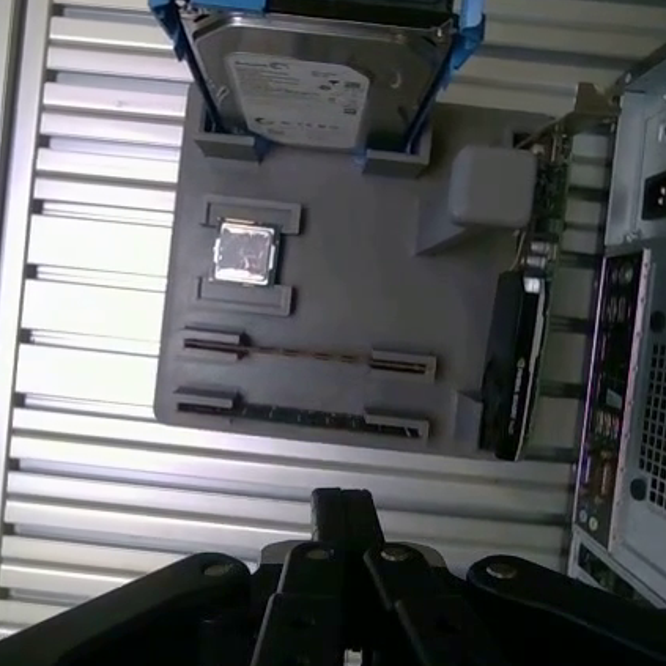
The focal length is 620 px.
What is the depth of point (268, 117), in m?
0.312
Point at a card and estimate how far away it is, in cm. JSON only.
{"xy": [514, 375], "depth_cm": 29.4}
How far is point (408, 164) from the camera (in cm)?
33.2
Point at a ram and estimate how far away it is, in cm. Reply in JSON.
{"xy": [306, 351], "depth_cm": 36.4}
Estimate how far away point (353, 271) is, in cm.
36.3
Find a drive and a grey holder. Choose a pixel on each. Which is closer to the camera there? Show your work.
Drive: pixel (306, 82), depth ≈ 26.5 cm
Grey holder: pixel (329, 270), depth ≈ 36.4 cm
Comparison: 26.5 < 36.4
Closer: drive
